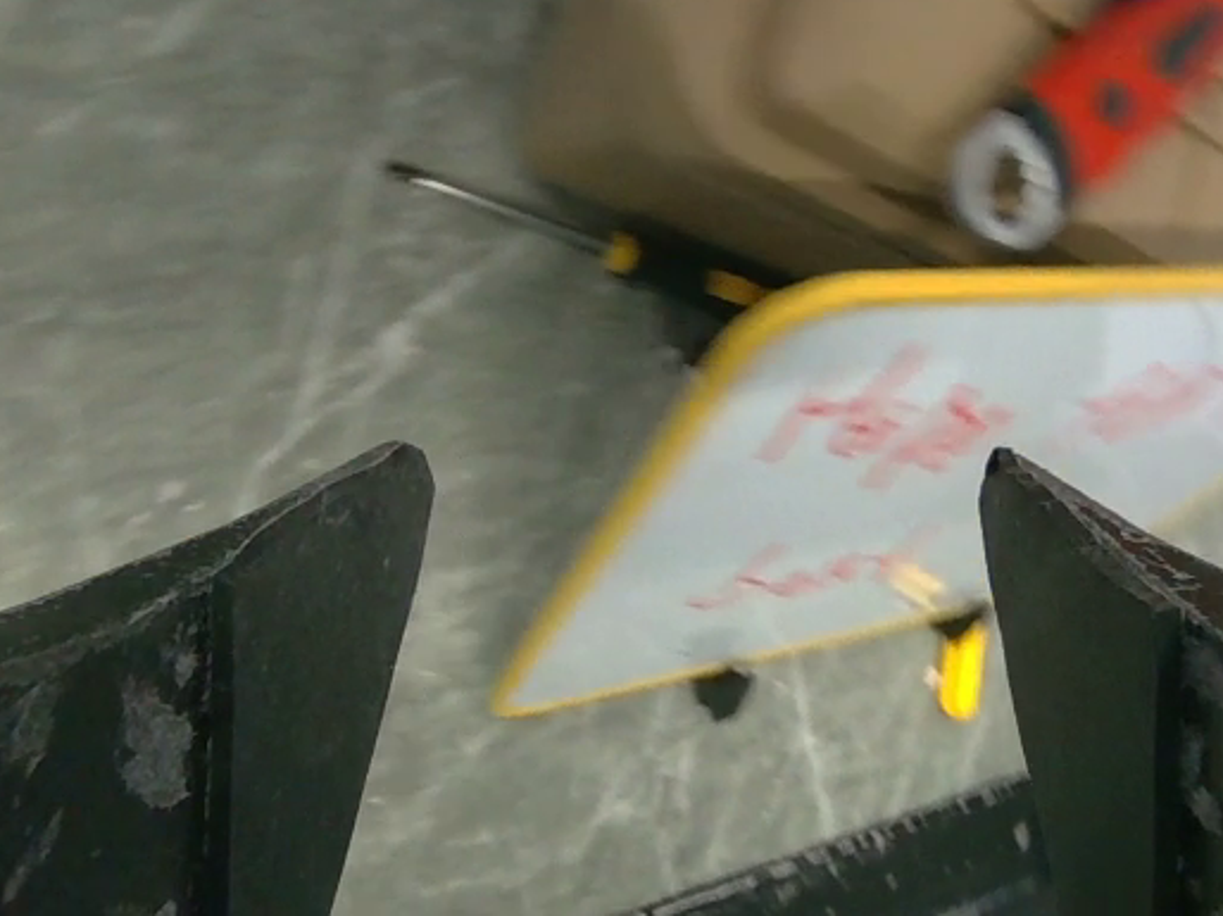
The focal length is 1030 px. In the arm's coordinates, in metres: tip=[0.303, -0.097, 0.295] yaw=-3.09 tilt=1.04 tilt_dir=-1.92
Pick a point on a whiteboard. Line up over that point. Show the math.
Whiteboard: pixel (1143, 374)
Going straight down, the gripper lands at: (314, 413)
Gap right in the picture ≈ 0.206 m
Gap up in the picture ≈ 0.017 m
Picture right, in the arm's axes = (cos(yaw), sin(yaw)) = (cos(-3.09), sin(-3.09)) = (-0.999, -0.052)
Picture up, in the arm's axes = (-sin(yaw), cos(yaw)) = (0.052, -0.999)
Move = gap right · picture right + gap up · picture up = 0.206 · (-0.999, -0.052) + 0.017 · (0.052, -0.999) = (-0.205, -0.028) m
New position = tip + move = (0.303, -0.097) + (-0.205, -0.028) = (0.098, -0.125) m
Length of the move = √((-0.205)² + (-0.028)²) = 0.207 m
Lined up before moving (within 0.02 m)? 0.207 ≥ 0.02, so no
